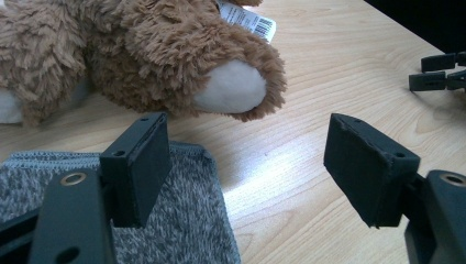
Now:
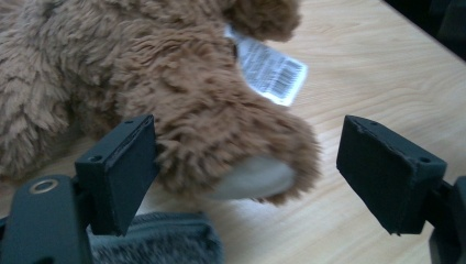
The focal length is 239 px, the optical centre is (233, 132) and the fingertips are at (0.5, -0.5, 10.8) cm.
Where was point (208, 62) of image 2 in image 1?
[196, 7]
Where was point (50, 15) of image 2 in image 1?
out of view
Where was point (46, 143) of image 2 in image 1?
[68, 82]
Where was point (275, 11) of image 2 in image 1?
out of view
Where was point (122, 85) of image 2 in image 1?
[131, 25]
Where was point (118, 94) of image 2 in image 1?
[127, 34]
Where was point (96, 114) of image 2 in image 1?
[107, 59]
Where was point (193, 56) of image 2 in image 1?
[184, 1]
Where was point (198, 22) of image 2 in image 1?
out of view
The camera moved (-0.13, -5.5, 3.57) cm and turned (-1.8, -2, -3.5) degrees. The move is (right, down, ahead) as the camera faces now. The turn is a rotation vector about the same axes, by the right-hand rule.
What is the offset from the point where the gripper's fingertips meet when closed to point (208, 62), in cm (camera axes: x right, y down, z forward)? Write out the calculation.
In image 1: (196, 7)
Lens distortion: small
Without the rotation = (196, 7) rotated by (1.8, 2, 3.5) degrees = (212, -4)
Disparity in y = -4 - 62 = -66 px
Pixels from centre = -4 - 132 = -136 px
Depth = (focal length · move down - pixels from centre · move ahead) / disparity = (239 · (-5.5) - (-136) · 3.57) / (-66) = (-1314.5 - (-485.52)) / (-66) = -828.98 / (-66) = 12.6 cm
Right of the camera = (x - centre x) · depth / focal length = (208 - 233) · 12.6 / 239 = -1.3 cm
Down from the camera = (y - centre y) · depth / focal length = (62 - 132) · 12.6 / 239 = -3.7 cm
From the fingertips = (right, down, depth) - fingertips = (-1.3, -3.7, 12.6) - (0.5, -0.5, 10.8) = (-1.8, -3.2, 1.8) cm
Between the fingers? no
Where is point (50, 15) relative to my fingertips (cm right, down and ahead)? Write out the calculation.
In image 1: out of view, so can't triangulate
Estimated depth ≈ 12.9 cm
Right of the camera = (x - centre x) · depth / focal length = (50 - 233) · 12.9 / 239 = -9.9 cm
Down from the camera = (y - centre y) · depth / focal length = (15 - 132) · 12.9 / 239 = -6.3 cm
From the fingertips = (right, down, depth) - fingertips = (-9.9, -6.3, 12.9) - (0.5, -0.5, 10.8) = (-10.4, -5.8, 2.1) cm
Between the fingers? no
